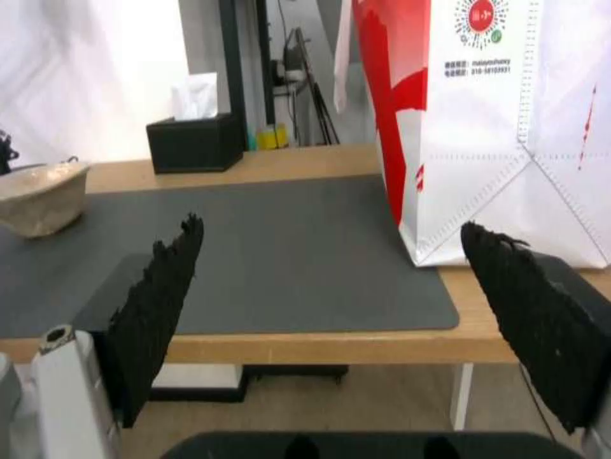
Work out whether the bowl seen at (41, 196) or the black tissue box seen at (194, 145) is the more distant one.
I think the black tissue box.
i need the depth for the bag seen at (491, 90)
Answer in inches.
Close to 11.9 in.
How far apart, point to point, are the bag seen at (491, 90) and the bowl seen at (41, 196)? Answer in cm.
roughly 62.3 cm
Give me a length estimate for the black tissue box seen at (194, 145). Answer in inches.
Approximately 9.2 in.
